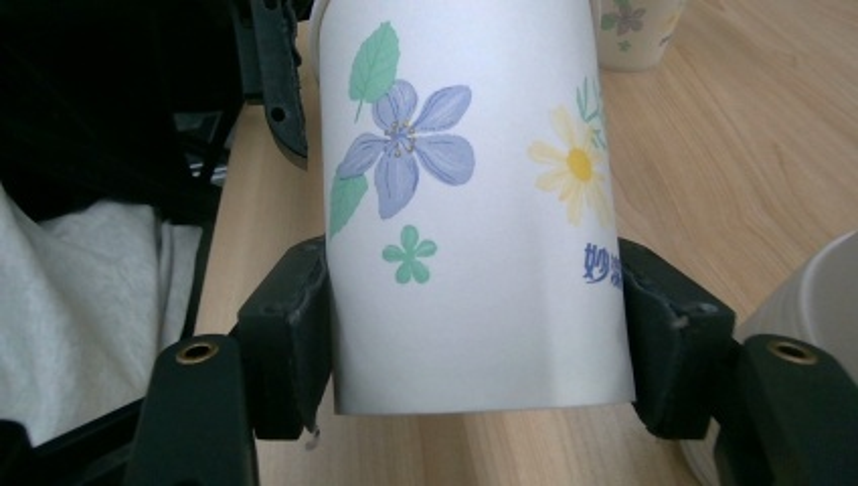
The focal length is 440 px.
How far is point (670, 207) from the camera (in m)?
0.247
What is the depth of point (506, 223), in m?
0.072
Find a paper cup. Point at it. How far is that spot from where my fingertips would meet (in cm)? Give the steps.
Where the fingertips would meet: at (463, 268), depth ≈ 11.2 cm
Paper cup: at (476, 233), depth ≈ 7.2 cm
Ahead = object depth - fingertip depth = 7.2 - 11.2 = -4.0 cm
Right of the fingertips ≈ -0.1 cm
Down from the fingertips ≈ -0.8 cm
Straight-line distance = sqrt(ahead^2 + right^2 + down^2) = sqrt((-4.0)^2 + (-0.1)^2 + (-0.8)^2) = 4.1 cm
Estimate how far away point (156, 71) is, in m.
0.343
